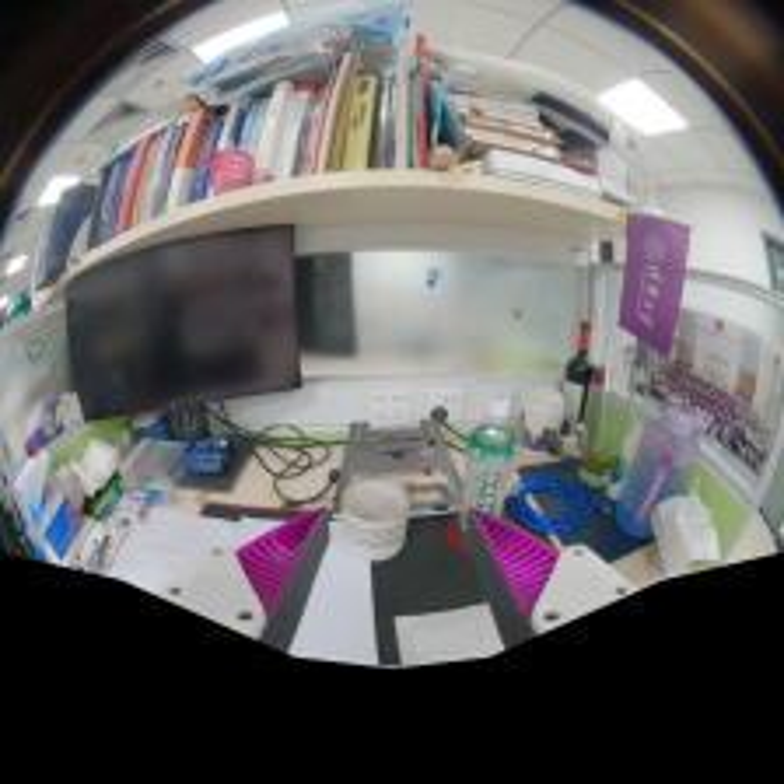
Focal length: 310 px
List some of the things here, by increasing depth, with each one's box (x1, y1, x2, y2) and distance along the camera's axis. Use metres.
1. white paper sheet: [396, 606, 504, 665], 0.254 m
2. white paper sheet: [290, 522, 378, 665], 0.267 m
3. pink basket: [203, 147, 256, 196], 0.282 m
4. green clear water bottle: [458, 399, 514, 536], 0.331 m
5. white paper sheet: [234, 518, 284, 550], 0.403 m
6. white ceramic mug: [343, 480, 413, 560], 0.422 m
7. blue coiled cable: [508, 476, 609, 536], 0.442 m
8. black computer monitor: [66, 228, 301, 420], 0.455 m
9. dark wine bottle: [564, 322, 592, 434], 0.582 m

